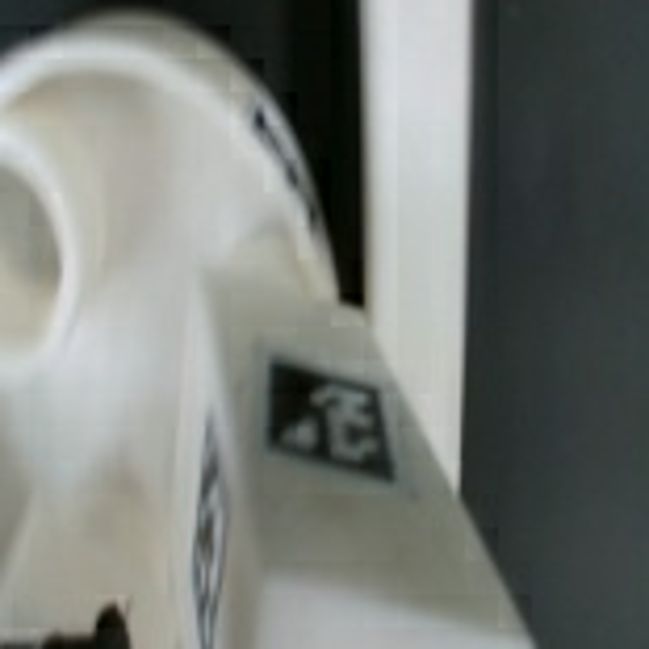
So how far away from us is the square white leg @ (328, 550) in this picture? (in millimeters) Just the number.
86
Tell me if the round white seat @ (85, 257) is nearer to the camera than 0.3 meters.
yes
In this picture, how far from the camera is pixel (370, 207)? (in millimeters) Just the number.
144
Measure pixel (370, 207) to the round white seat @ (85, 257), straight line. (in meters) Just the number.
0.063
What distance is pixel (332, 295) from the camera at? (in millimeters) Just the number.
148
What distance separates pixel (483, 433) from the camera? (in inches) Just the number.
7.2
